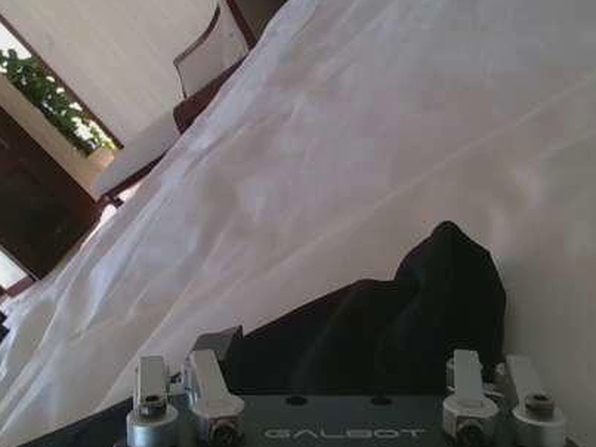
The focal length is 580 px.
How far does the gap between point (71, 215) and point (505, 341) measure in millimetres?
5348

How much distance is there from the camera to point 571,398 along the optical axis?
156 millimetres

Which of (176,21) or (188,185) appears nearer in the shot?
(188,185)

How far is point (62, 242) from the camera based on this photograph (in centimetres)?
498.7

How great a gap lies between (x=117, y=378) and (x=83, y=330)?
0.11 meters

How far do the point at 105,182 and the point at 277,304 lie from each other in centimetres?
389.5

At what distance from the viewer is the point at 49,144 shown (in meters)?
5.20

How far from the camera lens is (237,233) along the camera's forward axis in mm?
411

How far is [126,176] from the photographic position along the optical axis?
383.2 centimetres

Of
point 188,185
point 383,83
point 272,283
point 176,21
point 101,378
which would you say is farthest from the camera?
point 176,21

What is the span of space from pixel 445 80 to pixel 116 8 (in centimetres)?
403.1

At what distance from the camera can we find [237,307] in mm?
312

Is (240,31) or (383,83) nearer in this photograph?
(383,83)

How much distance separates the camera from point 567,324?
0.572ft

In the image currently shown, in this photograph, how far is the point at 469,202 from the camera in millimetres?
259

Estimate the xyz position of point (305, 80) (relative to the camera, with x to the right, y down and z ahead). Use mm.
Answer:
(8, -155, 625)

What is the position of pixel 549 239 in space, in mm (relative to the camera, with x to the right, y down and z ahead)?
(90, 6, 208)

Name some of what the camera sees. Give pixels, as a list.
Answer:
- black fabric (422, 298)
